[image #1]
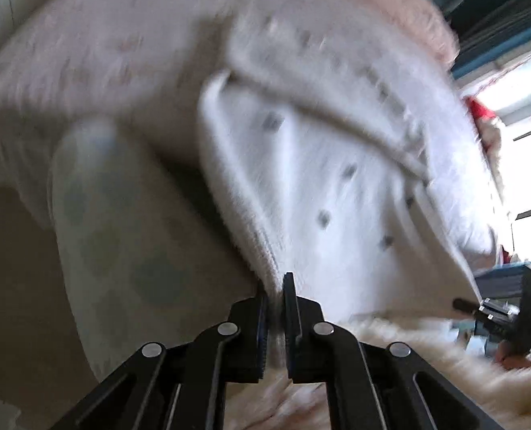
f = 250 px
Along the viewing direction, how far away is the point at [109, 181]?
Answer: 22.0 cm, roughly.
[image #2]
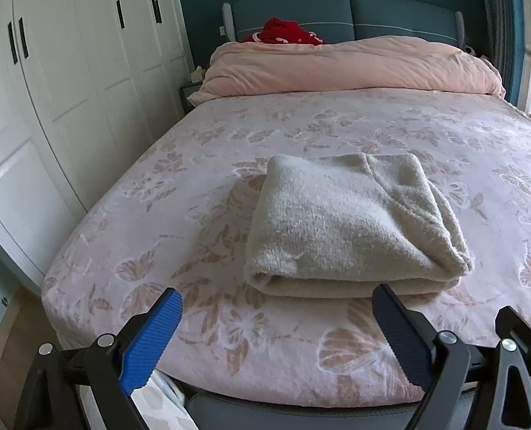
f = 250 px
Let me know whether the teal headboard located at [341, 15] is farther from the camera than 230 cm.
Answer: no
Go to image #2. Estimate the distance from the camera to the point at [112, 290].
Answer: I'd say 30.8 cm.
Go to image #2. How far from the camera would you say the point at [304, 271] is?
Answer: Close to 24.3 cm.
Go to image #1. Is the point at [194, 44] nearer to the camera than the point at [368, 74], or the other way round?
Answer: That's the point at [194, 44].
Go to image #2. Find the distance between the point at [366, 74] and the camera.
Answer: Its depth is about 89.1 cm.
